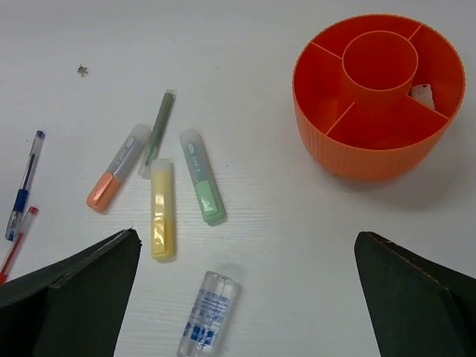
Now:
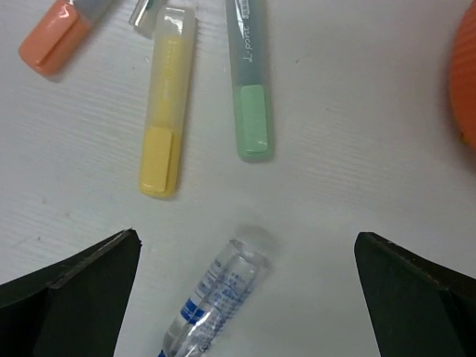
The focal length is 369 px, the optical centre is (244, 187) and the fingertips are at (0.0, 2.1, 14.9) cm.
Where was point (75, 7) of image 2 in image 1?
[112, 174]
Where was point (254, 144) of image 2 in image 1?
[210, 212]
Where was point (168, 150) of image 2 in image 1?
[163, 228]
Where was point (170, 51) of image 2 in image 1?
[158, 178]
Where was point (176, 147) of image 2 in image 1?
[169, 227]
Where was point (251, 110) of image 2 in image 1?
[204, 194]
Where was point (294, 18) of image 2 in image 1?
[218, 145]
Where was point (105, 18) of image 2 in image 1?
[127, 176]
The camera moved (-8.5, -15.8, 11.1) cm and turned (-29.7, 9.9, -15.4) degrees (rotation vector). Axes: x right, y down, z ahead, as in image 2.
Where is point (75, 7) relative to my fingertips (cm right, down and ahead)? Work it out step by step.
Same point in image 1: (112, 174)
Lens distortion: small
Corrected for the turn = (112, 174) rotated by (29.7, -9.9, 15.4) degrees = (37, -112)
Shift in y = -112 − 7 = -119 px
Pixels from centre = -112 − 187 = -299 px
Depth = (focal length × move down − pixels from centre × move ahead) ÷ shift = (369 × (-15.8) − (-299) × 11.1) ÷ (-119) = (-5830.2 − (-3318.9)) ÷ (-119) = -2511.3 ÷ (-119) = 21.1 cm
Right of the camera ≈ -9.8 cm
Down from the camera ≈ -10.4 cm
Offset = (right, down, depth) − fingertips = (-9.8, -10.4, 21.1) − (0.0, 2.1, 14.9) = (-9.8, -12.5, 6.2) cm
Between the fingers? no
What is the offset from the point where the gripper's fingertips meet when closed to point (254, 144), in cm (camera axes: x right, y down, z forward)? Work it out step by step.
Same point in image 1: (210, 212)
Lens distortion: small
Corrected for the turn = (210, 212) rotated by (29.7, -9.9, 15.4) degrees = (158, -14)
Shift in y = -14 − 144 = -158 px
Pixels from centre = -14 − 187 = -201 px
Depth = (focal length × move down − pixels from centre × move ahead) ÷ shift = (369 × (-15.8) − (-201) × 11.1) ÷ (-158) = (-5830.2 − (-2231.1)) ÷ (-158) = -3599.1 ÷ (-158) = 22.8 cm
Right of the camera = (x − centre x) × depth ÷ focal length = (254 − 244) × 22.8 ÷ 369 = 0.6 cm
Down from the camera = (y − centre y) × depth ÷ focal length = (144 − 187) × 22.8 ÷ 369 = -2.7 cm
Offset = (right, down, depth) − fingertips = (0.6, -2.7, 22.8) − (0.0, 2.1, 14.9) = (0.6, -4.8, 7.9) cm
Between the fingers? no
